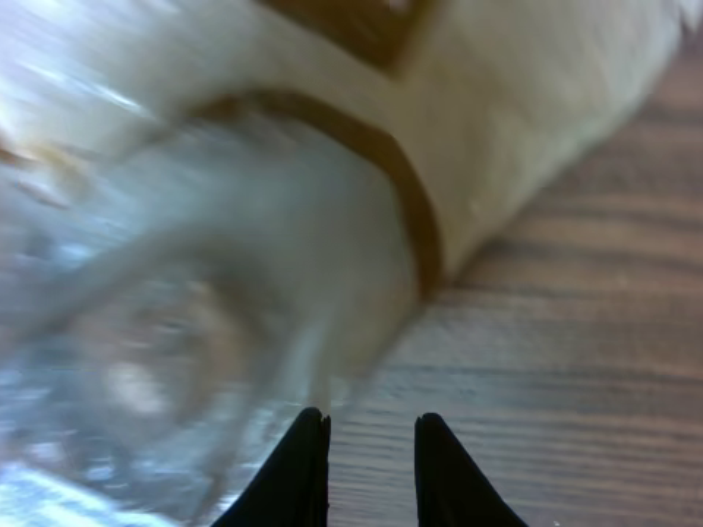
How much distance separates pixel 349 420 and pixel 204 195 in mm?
70

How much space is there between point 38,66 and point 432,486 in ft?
0.38

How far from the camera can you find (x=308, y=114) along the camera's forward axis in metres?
0.10

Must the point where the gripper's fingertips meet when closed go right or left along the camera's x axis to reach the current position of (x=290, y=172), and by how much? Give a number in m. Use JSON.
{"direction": "left", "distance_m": 0.020}

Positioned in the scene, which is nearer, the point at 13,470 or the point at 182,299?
the point at 182,299

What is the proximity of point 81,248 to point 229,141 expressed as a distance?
0.158 ft

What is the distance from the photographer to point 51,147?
11.5 centimetres

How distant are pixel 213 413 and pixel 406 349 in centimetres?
5.7

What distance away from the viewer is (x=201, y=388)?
0.430 ft

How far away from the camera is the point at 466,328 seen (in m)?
0.12

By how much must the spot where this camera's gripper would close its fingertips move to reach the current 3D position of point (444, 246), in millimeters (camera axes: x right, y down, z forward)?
(15, -38, 15)

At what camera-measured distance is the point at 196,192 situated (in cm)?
11.3

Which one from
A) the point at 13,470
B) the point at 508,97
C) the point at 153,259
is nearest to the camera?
the point at 508,97

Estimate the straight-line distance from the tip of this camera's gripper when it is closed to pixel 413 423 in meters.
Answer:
0.04

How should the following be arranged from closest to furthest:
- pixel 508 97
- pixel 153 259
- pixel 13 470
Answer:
1. pixel 508 97
2. pixel 153 259
3. pixel 13 470

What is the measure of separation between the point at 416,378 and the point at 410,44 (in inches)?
3.13

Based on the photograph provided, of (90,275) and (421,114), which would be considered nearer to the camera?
(421,114)

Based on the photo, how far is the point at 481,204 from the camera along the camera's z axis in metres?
0.10

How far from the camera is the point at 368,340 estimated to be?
4.75 inches

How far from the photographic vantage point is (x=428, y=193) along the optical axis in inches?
4.17

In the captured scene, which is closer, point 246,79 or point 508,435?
point 246,79

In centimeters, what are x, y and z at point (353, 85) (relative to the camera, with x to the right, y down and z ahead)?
(0.1, -3.7, 10.0)

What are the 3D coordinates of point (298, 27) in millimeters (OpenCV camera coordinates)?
(-11, -49, 98)

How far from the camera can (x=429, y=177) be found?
10.5 centimetres

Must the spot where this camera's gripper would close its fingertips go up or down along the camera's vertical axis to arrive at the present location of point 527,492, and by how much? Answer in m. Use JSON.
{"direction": "down", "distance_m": 0.030}

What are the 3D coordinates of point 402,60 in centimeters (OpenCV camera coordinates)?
(1.0, -4.2, 9.7)

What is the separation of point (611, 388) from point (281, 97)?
0.11 meters
